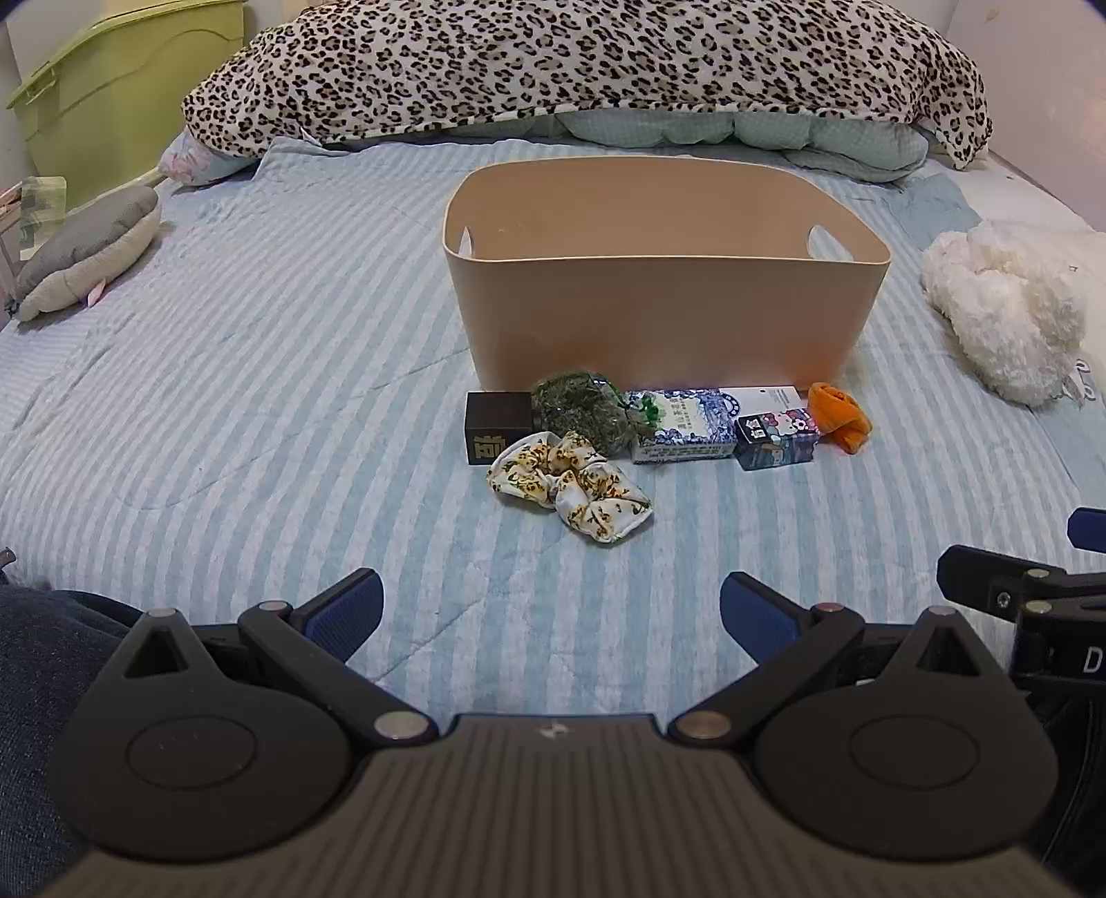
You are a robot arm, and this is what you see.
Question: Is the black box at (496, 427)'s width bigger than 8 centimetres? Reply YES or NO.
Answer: NO

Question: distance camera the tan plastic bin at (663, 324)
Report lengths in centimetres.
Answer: 28.1 centimetres

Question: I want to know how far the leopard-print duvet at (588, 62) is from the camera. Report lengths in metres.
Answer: 0.627 metres

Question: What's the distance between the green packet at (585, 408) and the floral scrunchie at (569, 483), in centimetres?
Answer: 4.7 centimetres

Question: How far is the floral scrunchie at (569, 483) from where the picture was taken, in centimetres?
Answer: 27.1 centimetres

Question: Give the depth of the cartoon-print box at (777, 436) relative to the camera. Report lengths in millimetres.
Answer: 285 millimetres

